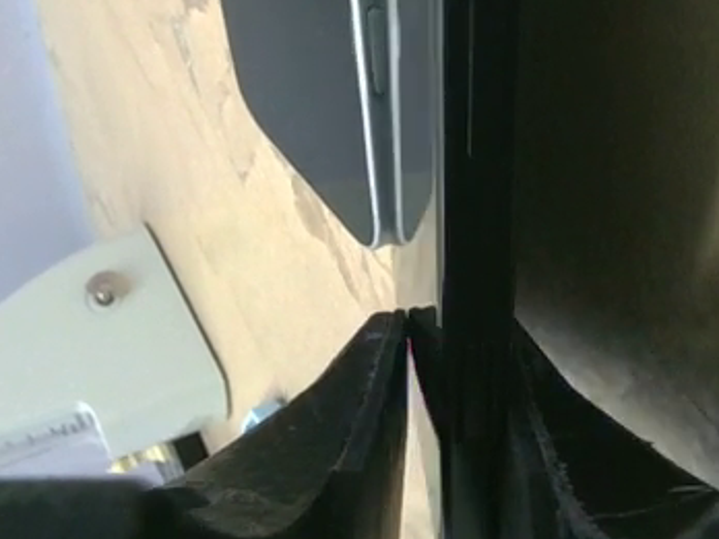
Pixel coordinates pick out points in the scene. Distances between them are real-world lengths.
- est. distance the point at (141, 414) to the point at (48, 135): 0.375 m
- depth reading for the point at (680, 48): 0.094 m
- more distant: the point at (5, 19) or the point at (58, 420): the point at (5, 19)
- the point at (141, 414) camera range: 0.466 m
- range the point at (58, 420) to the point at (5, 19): 0.308 m
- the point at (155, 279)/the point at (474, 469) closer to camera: the point at (474, 469)
